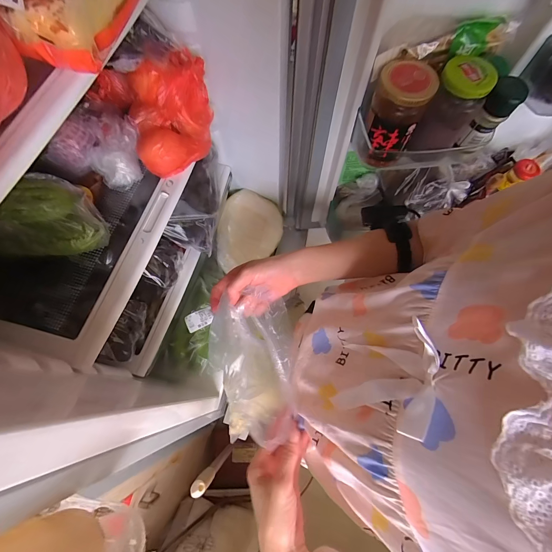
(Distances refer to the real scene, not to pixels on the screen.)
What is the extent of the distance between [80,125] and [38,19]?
0.198 metres

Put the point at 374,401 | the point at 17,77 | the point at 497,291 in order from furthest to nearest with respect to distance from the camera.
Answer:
the point at 374,401 > the point at 497,291 > the point at 17,77

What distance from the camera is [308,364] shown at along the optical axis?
0.418m

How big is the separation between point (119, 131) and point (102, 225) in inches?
5.26

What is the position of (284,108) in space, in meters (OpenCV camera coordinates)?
(0.015, -0.289, 0.507)

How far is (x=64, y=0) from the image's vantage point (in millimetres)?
193

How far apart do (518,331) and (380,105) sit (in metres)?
0.302

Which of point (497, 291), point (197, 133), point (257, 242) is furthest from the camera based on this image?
point (257, 242)

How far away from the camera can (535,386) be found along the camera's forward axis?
0.588 feet

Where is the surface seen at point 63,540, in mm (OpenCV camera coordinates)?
(-109, 135, 150)

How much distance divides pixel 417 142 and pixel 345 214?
8.14 inches

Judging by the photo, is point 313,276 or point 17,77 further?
point 313,276

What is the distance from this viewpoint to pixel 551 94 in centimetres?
36.0

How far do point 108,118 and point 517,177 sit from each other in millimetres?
662

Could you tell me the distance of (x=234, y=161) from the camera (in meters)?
0.593

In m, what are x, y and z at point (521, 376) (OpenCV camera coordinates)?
(0.157, 0.064, 0.188)

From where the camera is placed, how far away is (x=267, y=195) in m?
0.676

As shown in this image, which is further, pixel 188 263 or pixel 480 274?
pixel 188 263

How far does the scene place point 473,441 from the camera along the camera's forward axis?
196mm

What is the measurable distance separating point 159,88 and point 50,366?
1.137 feet

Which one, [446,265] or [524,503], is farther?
[446,265]

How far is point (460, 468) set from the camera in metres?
0.195

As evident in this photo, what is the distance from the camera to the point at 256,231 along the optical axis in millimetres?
642
